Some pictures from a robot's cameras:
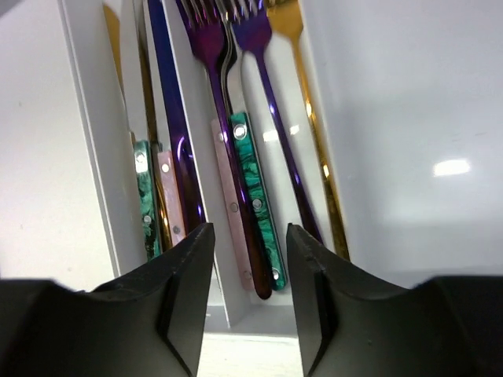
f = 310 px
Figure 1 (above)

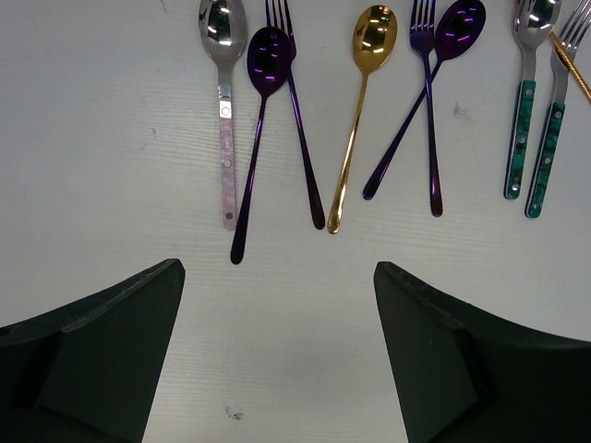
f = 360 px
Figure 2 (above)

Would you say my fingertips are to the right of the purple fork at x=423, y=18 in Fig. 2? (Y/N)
N.
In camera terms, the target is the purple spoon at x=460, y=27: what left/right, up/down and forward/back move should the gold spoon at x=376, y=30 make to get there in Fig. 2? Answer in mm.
right: 78; up: 8; forward: 9
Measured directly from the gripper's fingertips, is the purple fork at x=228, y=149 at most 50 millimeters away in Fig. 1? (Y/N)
N.
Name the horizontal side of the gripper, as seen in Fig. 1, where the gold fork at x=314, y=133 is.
right
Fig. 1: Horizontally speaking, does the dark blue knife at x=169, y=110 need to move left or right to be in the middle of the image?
right
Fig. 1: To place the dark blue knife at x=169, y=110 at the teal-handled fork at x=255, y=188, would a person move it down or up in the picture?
down
